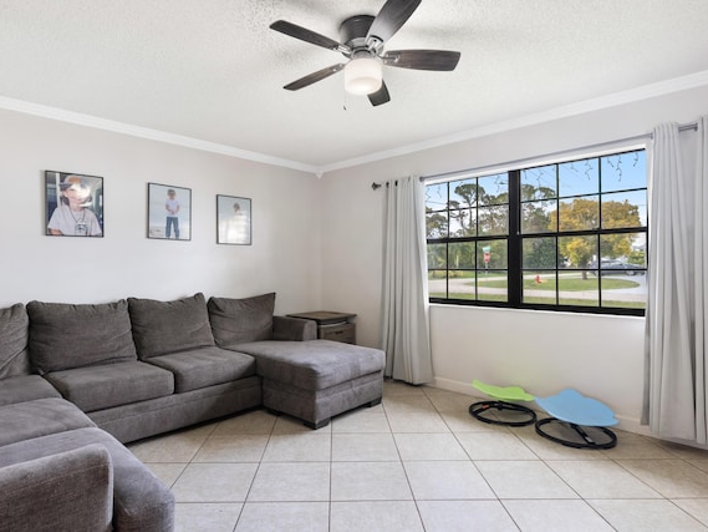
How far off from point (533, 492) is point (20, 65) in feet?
12.8

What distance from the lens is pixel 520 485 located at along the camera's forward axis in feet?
7.53

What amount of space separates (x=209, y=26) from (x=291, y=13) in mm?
452

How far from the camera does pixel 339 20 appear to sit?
2.07 m

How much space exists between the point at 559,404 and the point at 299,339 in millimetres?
2259

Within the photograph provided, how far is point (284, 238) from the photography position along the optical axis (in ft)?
15.8

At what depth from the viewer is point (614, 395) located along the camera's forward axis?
3066 mm

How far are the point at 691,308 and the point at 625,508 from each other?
140 cm

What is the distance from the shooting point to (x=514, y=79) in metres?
2.73

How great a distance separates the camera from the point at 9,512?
1.04 meters

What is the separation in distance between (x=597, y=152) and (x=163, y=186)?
3701 mm

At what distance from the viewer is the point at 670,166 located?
2.75 m

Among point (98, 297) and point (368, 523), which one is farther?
point (98, 297)

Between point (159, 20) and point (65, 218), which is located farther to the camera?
point (65, 218)

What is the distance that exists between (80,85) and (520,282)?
3.72 m

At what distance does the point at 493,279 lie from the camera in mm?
3821

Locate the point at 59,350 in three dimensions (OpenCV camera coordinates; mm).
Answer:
(-2120, 608, 2866)

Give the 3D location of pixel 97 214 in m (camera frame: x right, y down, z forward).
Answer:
(-2.16, -0.43, 3.37)

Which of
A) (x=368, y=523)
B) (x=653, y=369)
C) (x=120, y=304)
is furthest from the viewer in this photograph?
(x=120, y=304)

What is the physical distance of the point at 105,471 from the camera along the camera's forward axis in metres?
1.21

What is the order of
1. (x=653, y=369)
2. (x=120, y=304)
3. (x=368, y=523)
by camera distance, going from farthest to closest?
(x=120, y=304) > (x=653, y=369) > (x=368, y=523)

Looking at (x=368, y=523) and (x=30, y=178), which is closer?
(x=368, y=523)

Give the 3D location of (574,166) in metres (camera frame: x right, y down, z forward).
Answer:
(1.81, -0.82, 3.39)
